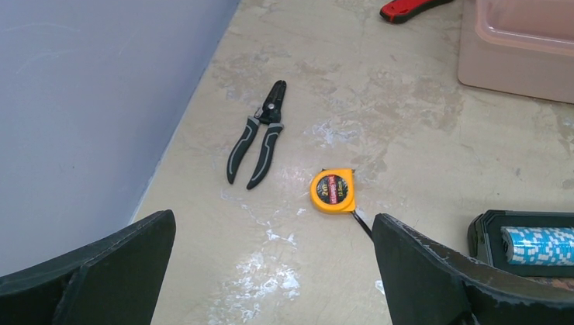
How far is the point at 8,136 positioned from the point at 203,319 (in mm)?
280

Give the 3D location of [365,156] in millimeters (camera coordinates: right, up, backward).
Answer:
(109, 9, -462)

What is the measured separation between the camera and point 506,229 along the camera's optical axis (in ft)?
1.14

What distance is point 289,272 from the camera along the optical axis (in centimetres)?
41.3

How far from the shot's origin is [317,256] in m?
0.42

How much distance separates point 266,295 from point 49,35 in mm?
358

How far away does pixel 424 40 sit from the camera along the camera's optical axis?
1.731 feet

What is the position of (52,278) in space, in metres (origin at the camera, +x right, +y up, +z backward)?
(-0.053, -0.026, -0.075)

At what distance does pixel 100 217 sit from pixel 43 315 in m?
0.42

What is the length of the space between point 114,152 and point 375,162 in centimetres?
34.5

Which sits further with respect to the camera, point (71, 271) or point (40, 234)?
point (40, 234)

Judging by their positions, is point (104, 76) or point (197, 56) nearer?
point (104, 76)

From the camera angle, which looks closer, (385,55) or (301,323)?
(301,323)

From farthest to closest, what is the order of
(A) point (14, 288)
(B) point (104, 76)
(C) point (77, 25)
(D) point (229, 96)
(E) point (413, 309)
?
(D) point (229, 96) → (B) point (104, 76) → (C) point (77, 25) → (E) point (413, 309) → (A) point (14, 288)

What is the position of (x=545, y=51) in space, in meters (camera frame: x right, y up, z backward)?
(0.295, 0.126, -0.375)

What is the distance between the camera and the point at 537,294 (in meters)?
0.06

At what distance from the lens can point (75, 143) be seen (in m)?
0.37

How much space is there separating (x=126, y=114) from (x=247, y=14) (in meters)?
0.28

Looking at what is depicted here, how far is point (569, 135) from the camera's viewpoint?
444 millimetres

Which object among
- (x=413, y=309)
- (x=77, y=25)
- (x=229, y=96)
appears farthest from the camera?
(x=229, y=96)

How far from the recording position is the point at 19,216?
13.07 inches

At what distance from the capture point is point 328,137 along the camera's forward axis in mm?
478

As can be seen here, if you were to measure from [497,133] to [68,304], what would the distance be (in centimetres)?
51.5
